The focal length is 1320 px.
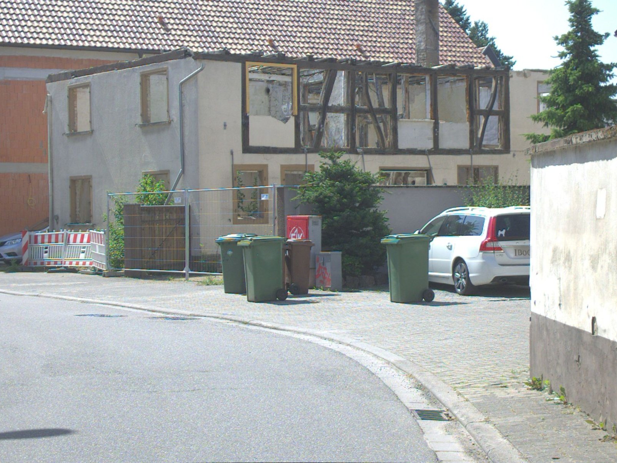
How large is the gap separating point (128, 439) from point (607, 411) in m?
3.16

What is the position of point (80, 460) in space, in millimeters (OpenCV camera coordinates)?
(-1364, 1362, 7902)

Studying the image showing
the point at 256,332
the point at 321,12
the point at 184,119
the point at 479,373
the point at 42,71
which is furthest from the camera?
the point at 321,12

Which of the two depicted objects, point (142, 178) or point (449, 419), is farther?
point (142, 178)

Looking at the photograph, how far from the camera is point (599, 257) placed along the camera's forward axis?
8.97 metres

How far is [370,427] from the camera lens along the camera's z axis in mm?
9469

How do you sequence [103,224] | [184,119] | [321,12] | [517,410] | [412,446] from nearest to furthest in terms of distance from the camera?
[412,446]
[517,410]
[184,119]
[103,224]
[321,12]

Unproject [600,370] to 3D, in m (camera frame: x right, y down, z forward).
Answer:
(1.97, 0.94, 8.97)

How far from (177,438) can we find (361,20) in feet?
139

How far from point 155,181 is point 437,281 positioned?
43.9 ft

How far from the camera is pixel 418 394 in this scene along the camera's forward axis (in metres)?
11.3

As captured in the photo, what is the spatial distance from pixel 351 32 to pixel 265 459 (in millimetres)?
41706

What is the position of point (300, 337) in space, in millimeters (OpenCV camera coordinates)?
(-91, 1295, 16334)

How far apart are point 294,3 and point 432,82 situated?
11.1 m

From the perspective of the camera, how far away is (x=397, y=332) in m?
16.5

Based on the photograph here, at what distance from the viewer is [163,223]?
103 feet

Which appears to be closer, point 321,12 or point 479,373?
point 479,373

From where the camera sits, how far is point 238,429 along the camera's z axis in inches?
364

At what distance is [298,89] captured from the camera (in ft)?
121

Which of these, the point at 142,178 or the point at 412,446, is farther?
the point at 142,178

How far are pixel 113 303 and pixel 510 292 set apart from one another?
6992 millimetres

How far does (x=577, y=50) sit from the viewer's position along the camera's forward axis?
2831cm

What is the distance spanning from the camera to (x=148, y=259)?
30991mm
